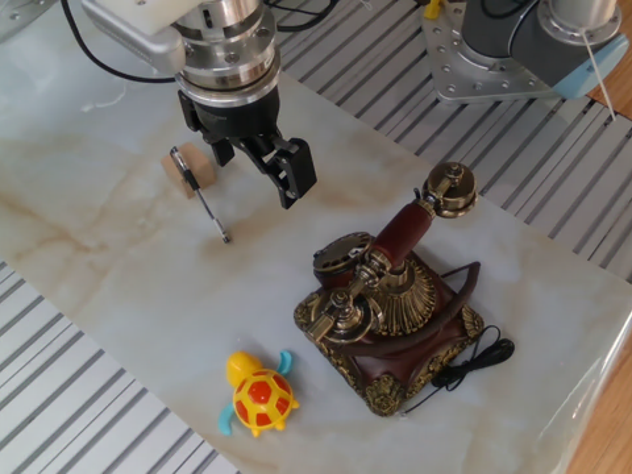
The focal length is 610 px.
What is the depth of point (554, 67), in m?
0.878
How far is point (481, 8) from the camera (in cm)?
92.9
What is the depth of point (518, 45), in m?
0.912
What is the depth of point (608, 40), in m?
0.831
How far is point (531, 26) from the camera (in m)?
0.887
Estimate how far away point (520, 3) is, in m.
0.895
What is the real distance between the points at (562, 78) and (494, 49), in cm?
14.5
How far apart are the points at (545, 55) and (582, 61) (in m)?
0.053
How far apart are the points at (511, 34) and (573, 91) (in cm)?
12.8
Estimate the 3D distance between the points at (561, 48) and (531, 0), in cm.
10.0
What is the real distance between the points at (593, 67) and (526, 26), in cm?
11.9
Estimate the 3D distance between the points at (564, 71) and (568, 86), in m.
0.022
